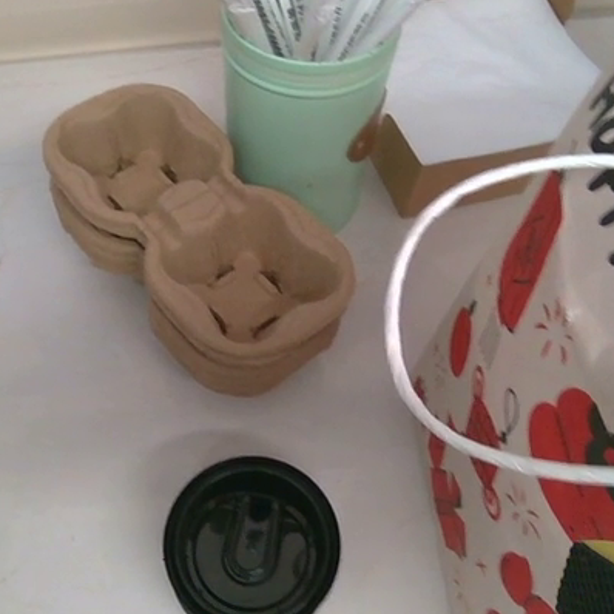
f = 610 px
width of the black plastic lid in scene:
91 millimeters
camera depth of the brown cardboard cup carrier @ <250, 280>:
381 millimeters
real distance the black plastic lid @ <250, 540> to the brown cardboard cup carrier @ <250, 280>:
156 millimeters
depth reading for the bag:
182 millimeters
